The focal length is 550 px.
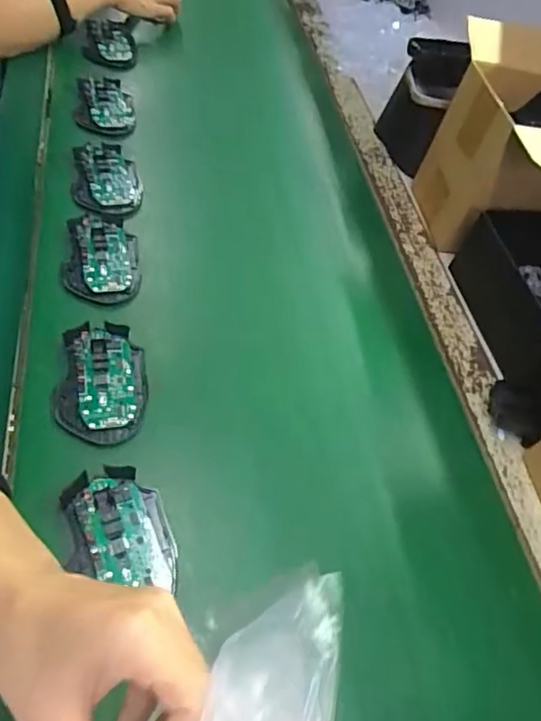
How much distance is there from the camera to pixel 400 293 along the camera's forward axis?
2.046 ft

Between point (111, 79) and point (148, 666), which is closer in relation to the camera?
point (148, 666)

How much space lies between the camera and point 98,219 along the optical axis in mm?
612

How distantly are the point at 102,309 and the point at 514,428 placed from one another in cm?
41.3

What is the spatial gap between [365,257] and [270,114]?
335 millimetres

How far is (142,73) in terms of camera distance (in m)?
0.844

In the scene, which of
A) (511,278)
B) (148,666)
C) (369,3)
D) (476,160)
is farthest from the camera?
(369,3)

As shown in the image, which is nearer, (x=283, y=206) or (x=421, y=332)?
(x=421, y=332)

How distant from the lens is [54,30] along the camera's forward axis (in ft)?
2.848

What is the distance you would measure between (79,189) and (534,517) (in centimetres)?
59.4

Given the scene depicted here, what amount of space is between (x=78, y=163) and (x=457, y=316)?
0.491 meters

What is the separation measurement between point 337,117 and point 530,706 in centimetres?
78.4

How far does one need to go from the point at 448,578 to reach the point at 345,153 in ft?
1.947

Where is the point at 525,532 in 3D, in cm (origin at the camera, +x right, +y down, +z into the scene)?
(21.6, 14.6, 46.9)

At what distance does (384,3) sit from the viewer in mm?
1156

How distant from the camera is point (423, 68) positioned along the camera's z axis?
76.6cm

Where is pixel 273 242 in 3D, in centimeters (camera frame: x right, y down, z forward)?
(0.3, -14.1, 66.3)

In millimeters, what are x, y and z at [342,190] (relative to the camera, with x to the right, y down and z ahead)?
(97, -228, 741)

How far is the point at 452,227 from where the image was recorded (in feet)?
2.226

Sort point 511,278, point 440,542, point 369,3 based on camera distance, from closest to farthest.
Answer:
point 440,542
point 511,278
point 369,3

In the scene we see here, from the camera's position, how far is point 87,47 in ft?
2.886

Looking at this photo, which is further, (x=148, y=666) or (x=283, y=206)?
(x=283, y=206)

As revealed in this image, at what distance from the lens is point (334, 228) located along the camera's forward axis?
0.690 m
